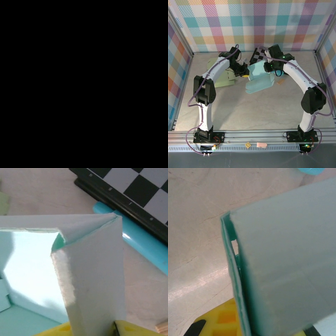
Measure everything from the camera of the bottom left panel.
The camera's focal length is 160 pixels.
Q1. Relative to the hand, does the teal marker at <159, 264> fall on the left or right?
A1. Right

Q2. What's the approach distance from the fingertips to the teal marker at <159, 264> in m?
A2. 0.154 meters

